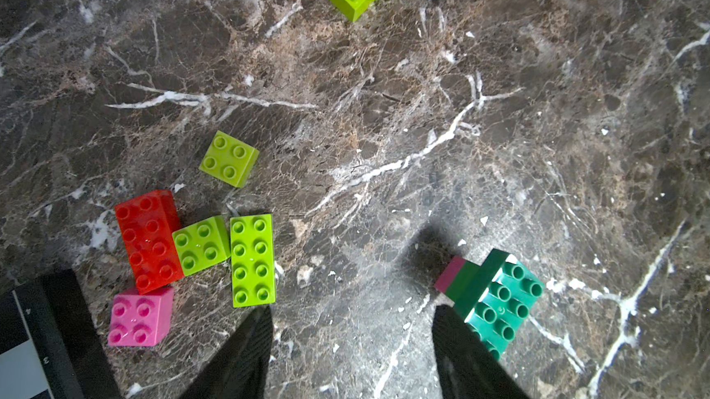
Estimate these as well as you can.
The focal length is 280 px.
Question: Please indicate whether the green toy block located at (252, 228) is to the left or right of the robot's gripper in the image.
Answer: Left

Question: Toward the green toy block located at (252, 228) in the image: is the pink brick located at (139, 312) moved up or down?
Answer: Up

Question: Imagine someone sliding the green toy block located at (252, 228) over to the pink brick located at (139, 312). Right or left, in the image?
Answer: Left

